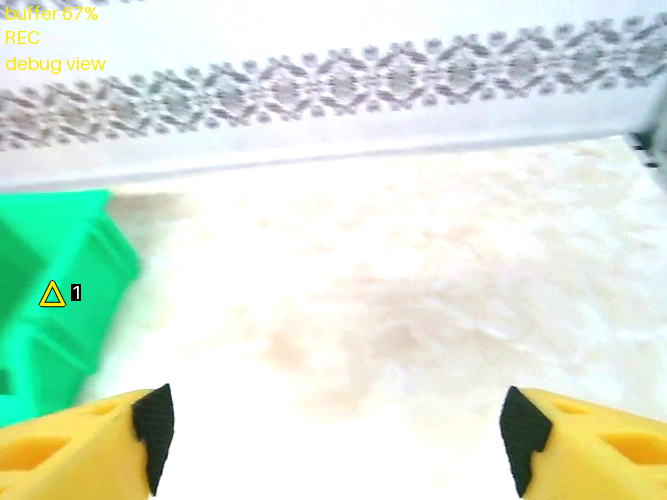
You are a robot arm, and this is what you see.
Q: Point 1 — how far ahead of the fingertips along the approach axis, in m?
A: Looks like 0.163 m.
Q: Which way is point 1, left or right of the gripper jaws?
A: Should be left.
